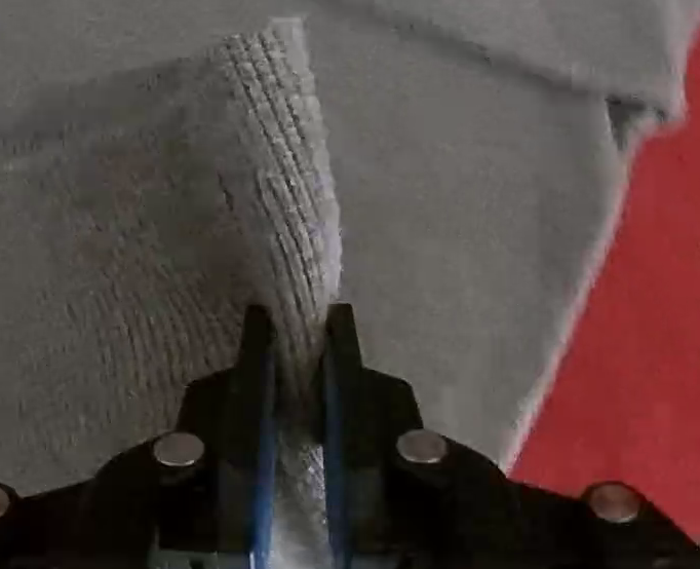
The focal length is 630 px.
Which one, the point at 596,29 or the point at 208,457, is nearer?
the point at 208,457

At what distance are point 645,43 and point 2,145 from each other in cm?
22.7

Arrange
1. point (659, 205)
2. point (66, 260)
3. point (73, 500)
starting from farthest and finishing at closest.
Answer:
point (659, 205), point (66, 260), point (73, 500)

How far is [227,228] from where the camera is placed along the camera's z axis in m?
0.134

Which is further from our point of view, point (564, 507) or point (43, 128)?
point (43, 128)

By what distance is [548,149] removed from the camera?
0.206 m

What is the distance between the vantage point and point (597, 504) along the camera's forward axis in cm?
7.5

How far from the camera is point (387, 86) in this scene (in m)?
0.199

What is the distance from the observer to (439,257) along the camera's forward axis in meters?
0.199

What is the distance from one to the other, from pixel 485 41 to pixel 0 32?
16.8 cm

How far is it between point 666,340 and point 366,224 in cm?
12.7

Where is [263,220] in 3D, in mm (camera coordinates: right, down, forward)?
(-18, -13, 127)

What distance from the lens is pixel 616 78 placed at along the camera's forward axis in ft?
0.683

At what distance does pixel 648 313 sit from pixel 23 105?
0.232 m

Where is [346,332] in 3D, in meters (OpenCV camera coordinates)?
(-0.001, 0.009, 0.116)

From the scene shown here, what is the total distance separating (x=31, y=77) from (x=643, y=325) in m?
0.234

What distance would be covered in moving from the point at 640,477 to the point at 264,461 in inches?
7.41

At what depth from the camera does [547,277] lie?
8.05 inches

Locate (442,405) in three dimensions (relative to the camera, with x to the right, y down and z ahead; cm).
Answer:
(2.9, 3.9, 19.8)

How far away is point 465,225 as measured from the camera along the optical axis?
20.1 cm

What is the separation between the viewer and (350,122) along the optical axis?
0.647 feet

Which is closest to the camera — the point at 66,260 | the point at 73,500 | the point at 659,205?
the point at 73,500
